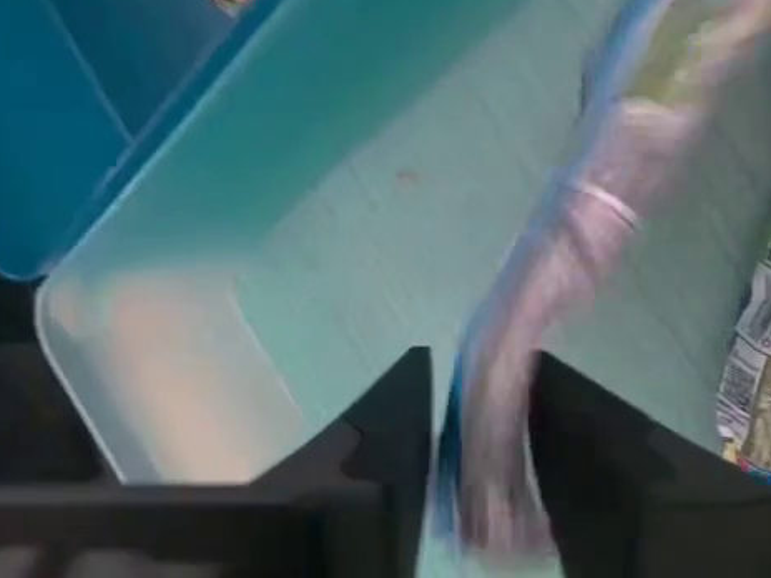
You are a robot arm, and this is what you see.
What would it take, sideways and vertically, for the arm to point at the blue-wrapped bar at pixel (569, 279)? 1.2 centimetres to the right and 2.4 centimetres up.
